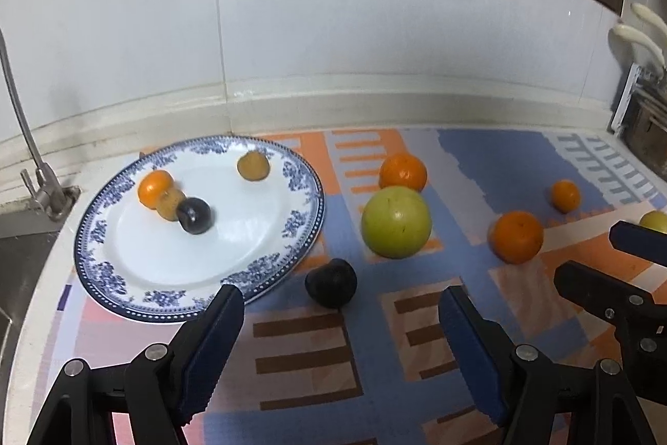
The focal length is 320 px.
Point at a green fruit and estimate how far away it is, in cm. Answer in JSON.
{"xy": [397, 225], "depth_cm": 19.7}
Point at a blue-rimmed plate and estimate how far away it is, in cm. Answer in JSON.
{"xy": [137, 262], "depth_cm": 19.5}
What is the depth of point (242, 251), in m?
0.211
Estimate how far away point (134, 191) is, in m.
0.252
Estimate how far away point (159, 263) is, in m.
0.197
